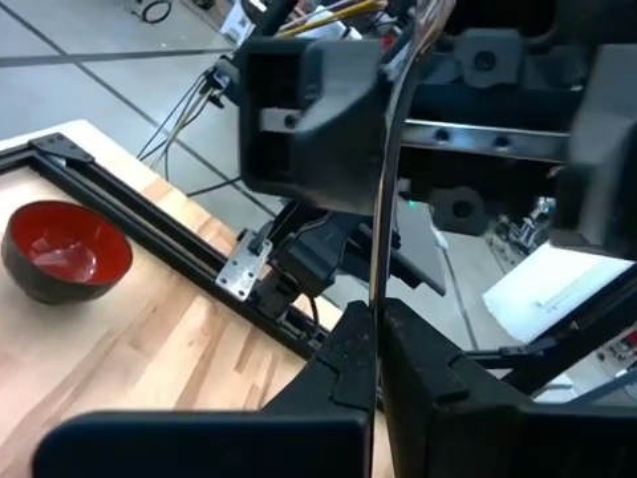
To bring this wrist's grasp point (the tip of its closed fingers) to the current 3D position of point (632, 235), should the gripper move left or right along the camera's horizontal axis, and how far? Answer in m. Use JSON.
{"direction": "right", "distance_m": 0.078}

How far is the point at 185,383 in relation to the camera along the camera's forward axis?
47.5 cm

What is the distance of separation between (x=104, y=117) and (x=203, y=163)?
0.616 metres

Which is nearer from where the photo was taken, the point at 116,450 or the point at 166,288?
the point at 116,450

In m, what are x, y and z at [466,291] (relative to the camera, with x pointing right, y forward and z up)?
(1.500, 4.310, -0.532)

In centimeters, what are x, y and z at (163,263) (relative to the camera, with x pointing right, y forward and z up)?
(-21.2, 59.4, -3.4)

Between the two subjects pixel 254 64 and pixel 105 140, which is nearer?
pixel 254 64

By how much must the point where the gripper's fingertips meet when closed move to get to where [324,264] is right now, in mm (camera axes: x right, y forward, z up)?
(-5, 457, -14)

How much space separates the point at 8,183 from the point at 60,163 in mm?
73

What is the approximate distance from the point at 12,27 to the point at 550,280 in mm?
4550

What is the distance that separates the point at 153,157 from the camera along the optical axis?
8.064 feet

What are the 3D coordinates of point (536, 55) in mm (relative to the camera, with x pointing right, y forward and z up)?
(74, 143, 62)

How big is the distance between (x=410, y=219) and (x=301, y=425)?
1.395m

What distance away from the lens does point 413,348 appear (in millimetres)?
76

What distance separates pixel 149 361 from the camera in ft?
1.525

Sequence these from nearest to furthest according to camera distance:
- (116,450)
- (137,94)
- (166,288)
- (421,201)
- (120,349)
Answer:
(116,450), (421,201), (120,349), (166,288), (137,94)

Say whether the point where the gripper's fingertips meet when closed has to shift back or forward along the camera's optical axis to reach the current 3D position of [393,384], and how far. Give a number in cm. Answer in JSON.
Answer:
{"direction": "back", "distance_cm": 3.1}

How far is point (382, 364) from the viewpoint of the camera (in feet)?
0.282

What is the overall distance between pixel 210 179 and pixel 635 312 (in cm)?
246.2

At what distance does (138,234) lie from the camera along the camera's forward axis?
58.9cm

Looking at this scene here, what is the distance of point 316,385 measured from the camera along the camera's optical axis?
0.211 ft

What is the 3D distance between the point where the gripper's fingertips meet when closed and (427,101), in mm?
87

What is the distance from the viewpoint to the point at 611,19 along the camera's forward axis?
13.7 cm

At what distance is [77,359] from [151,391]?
0.077 metres

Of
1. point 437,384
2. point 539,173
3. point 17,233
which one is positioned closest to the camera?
point 437,384

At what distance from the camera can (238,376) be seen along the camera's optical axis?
531 mm

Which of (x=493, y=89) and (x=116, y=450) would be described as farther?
(x=493, y=89)
